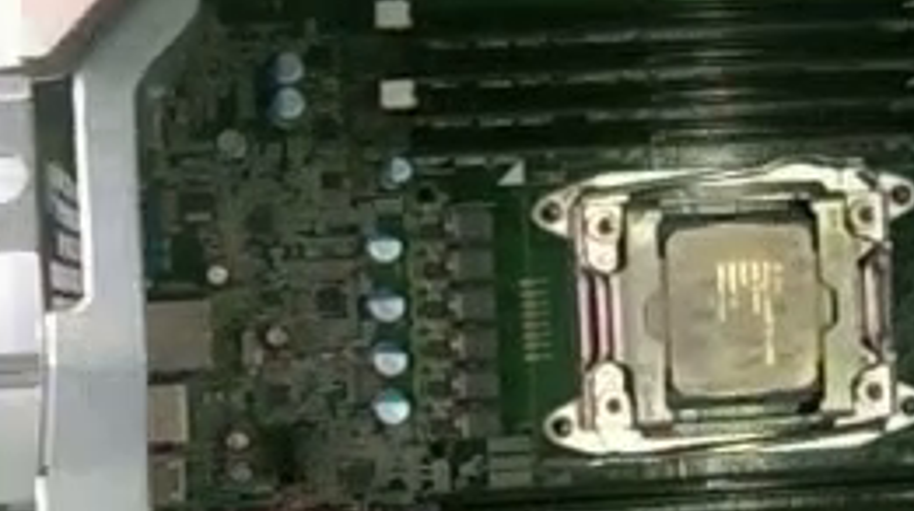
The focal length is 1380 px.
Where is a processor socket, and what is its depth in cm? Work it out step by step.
Position in the image: (730, 281)
Endpoints: (581, 316), (888, 301)
Size in the image = √((888 − 581)² + (316 − 301)²) = 307 px
Actual size ≈ 8.1 cm
Distance from the camera = focal length × actual size / size in the image = 1380 × 8.1 / 307 = 36.4 cm
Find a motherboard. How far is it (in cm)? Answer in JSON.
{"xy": [635, 337], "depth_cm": 35.5}
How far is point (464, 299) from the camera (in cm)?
35.3
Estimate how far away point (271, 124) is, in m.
0.356
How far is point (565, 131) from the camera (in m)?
0.357
